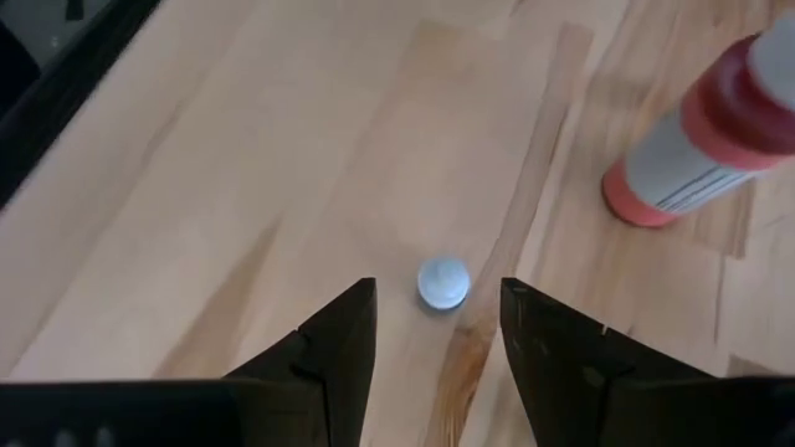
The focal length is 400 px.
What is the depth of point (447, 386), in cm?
15.5
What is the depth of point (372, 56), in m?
0.20
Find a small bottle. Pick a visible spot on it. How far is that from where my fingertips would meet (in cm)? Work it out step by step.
Where the fingertips would meet: at (444, 292), depth ≈ 10.9 cm
Small bottle: at (724, 137), depth ≈ 11.2 cm
Ahead = object depth - fingertip depth = 11.2 - 10.9 = 0.3 cm
Right of the fingertips ≈ 8.0 cm
Down from the fingertips ≈ -4.3 cm
Total distance = √(ahead² + right² + down²) = √(0.3² + 8.0² + (-4.3)²) = 9.1 cm
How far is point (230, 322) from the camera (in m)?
0.17
